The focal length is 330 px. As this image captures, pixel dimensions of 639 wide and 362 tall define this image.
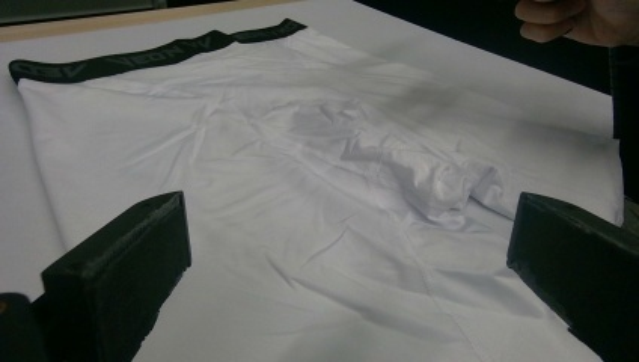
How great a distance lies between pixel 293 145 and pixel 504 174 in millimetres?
182

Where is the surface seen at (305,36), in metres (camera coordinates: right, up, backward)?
(-0.019, 0.193, -0.436)

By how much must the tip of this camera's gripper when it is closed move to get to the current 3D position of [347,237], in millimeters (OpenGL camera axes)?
(7, -27, -85)

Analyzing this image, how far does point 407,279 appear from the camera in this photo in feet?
0.599

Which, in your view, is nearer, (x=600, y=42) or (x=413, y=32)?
(x=600, y=42)

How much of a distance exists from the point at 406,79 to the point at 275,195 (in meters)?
0.258

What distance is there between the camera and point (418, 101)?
35.2 centimetres

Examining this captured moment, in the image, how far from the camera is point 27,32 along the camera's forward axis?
0.366 metres

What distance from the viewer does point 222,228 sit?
188 mm

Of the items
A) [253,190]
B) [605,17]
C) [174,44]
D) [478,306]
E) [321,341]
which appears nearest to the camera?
[321,341]

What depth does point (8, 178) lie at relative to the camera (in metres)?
0.187

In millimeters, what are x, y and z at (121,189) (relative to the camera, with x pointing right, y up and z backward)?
(-119, -5, -195)

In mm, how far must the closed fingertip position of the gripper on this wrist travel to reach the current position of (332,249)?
83

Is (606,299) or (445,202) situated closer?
(606,299)

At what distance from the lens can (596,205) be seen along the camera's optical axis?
27.1 cm

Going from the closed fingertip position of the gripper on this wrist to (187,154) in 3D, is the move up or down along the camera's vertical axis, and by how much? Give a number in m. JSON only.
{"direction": "up", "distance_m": 0.026}

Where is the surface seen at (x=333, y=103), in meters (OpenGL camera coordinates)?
(0.013, 0.073, -0.308)

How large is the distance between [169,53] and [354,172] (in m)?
0.231

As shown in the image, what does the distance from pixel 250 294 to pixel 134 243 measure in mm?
110

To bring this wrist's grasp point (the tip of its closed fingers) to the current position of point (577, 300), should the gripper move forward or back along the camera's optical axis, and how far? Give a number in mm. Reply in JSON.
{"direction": "back", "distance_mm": 41}

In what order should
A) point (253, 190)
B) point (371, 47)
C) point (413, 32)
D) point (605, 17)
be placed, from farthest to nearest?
point (413, 32)
point (371, 47)
point (605, 17)
point (253, 190)

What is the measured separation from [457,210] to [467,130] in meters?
0.130

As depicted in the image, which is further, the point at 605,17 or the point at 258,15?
the point at 258,15

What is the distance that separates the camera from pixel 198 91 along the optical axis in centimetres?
28.7

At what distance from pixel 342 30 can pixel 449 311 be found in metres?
0.429

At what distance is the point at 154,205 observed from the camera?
0.073 m

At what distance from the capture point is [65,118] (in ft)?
0.757
